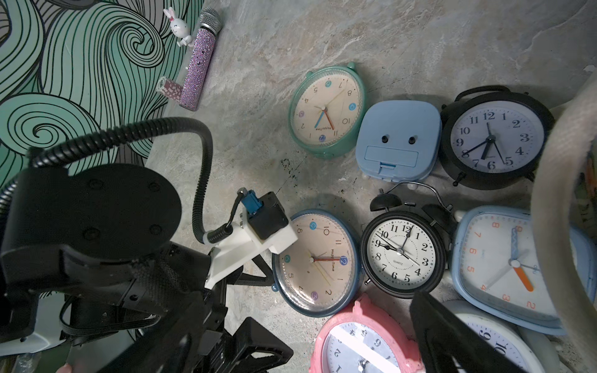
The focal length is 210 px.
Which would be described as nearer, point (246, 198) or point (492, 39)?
point (246, 198)

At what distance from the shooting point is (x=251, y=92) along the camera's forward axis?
437mm

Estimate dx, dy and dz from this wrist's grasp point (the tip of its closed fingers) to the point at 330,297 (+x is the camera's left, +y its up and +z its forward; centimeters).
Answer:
(-3.2, -8.0, 16.6)

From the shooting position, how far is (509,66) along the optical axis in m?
0.243

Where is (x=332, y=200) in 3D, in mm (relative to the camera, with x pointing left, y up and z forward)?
(-42, -22, 308)

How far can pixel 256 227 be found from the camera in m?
0.196

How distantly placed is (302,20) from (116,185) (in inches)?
17.07

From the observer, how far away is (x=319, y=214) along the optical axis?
28.4cm

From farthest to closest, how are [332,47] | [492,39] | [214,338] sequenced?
[332,47] > [492,39] > [214,338]

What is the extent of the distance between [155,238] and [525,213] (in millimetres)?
296

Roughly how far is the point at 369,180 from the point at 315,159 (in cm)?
9.1

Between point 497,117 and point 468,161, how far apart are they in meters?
0.049

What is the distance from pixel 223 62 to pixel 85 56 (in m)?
0.321

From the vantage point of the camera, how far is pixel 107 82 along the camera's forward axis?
0.534 m

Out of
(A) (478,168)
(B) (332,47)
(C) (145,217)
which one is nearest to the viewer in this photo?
(C) (145,217)

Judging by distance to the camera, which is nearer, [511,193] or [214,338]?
[214,338]

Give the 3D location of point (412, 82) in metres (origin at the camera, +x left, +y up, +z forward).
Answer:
(-0.150, 0.132, 0.290)

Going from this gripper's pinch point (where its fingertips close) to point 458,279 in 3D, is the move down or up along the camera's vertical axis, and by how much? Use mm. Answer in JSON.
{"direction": "down", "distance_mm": 34}

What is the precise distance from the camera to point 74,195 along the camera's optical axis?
10.8cm

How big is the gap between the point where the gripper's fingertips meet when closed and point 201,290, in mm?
127

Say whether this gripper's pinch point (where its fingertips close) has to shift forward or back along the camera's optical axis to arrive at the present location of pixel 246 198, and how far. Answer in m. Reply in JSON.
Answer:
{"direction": "forward", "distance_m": 0.104}

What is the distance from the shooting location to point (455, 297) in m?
0.224

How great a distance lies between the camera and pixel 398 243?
226 mm

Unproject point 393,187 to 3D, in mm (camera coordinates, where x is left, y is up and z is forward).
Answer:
(-115, -4, 271)

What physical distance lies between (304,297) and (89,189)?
0.244 meters

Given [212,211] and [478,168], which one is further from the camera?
[212,211]

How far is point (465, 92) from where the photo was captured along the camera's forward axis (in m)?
0.255
